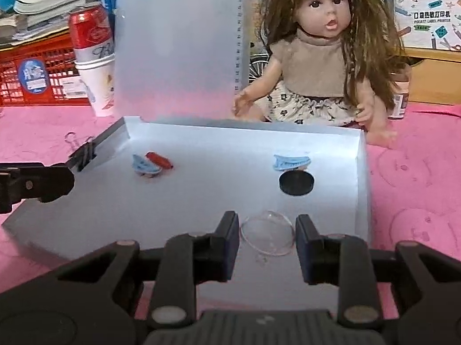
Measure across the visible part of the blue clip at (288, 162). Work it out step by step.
Real size ≈ 3.6 cm
Opposite edges: (274, 162), (309, 163)
Size in pixels = √((309 − 274)² + (163 − 162)²) = 35 px
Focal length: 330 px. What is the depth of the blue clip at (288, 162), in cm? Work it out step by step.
Depth = focal length × real size / size in pixels = 330 × 3.6 / 35 = 33.9 cm
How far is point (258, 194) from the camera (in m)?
0.309
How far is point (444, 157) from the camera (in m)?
0.350
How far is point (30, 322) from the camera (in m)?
0.044
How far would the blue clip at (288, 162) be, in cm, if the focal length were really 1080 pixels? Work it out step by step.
Depth = focal length × real size / size in pixels = 1080 × 3.6 / 35 = 111.1 cm
